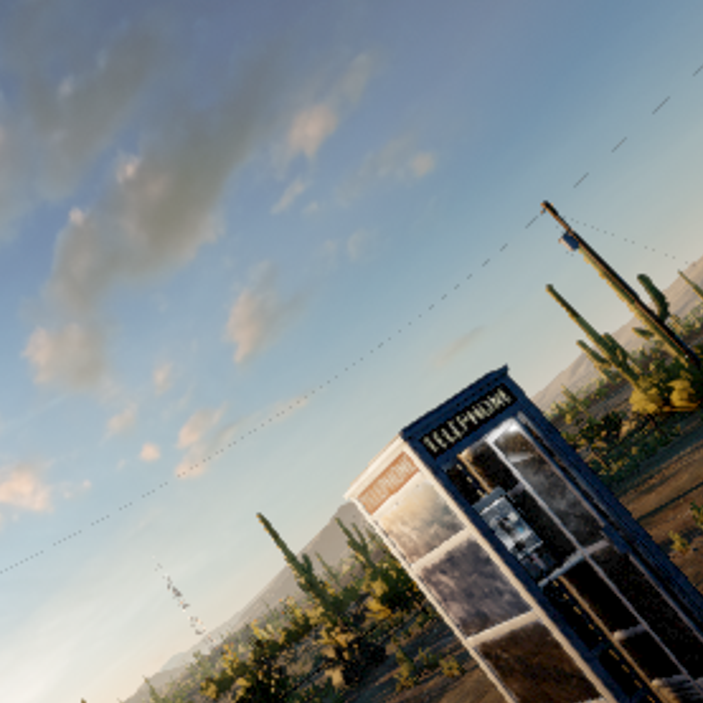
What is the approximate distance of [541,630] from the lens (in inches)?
194

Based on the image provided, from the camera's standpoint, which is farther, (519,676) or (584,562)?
(584,562)

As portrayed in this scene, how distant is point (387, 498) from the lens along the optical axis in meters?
5.53

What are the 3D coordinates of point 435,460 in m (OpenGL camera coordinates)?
(0.48, -0.71, -5.09)

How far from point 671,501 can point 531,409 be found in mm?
11041

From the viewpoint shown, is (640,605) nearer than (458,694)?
Yes

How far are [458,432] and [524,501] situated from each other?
3.69 ft

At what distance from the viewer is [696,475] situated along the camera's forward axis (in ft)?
52.7

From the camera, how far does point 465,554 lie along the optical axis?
5161 millimetres

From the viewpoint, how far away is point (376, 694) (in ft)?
54.3

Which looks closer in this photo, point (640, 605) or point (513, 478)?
point (640, 605)

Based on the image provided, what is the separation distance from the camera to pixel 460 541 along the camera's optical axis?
16.8ft

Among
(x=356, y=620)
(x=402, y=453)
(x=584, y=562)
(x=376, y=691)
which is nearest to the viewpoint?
(x=402, y=453)

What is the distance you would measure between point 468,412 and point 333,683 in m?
16.0

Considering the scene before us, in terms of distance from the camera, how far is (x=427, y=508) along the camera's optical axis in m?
5.25

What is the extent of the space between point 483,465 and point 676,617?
63.3 inches

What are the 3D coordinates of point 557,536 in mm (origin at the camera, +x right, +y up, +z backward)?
(1414, -1359, -5963)

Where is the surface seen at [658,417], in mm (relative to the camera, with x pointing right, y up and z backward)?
(11411, -2800, -33073)

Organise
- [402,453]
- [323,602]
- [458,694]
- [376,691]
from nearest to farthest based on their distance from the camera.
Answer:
[402,453], [458,694], [376,691], [323,602]

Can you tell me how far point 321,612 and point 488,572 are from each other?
62.4 m

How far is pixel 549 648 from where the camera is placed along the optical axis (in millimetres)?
4951

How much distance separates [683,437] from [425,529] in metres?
20.5

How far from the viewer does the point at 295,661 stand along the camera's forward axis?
1659 inches
